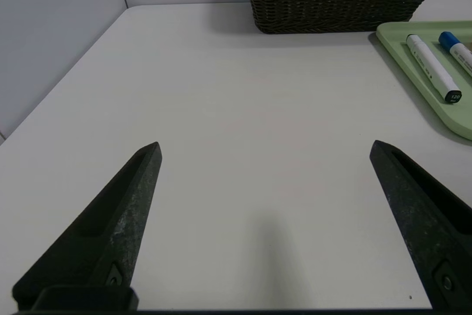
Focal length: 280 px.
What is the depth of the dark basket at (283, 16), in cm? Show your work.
Actual size ≈ 23.2 cm
Edges: (253, 16), (411, 16)
Apparent size = 411 - 253 = 158 px
Depth = focal length × actual size / apparent size = 280 × 23.2 / 158 = 41.1 cm
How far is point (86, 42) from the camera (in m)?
0.423
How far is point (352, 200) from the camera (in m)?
0.219
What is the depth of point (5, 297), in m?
0.178
